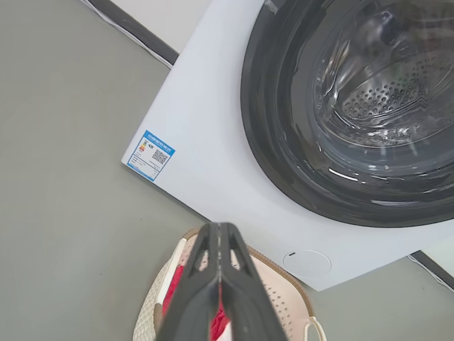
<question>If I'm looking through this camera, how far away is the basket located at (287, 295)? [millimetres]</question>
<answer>The basket located at (287, 295) sits about 578 mm away.</answer>
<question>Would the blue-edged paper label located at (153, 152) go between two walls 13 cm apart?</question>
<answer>yes</answer>
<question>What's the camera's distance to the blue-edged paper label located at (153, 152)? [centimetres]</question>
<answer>Estimated at 62.7 cm.</answer>
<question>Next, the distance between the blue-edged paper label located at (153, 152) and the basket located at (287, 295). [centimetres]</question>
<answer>I'd say 40.2 cm.</answer>
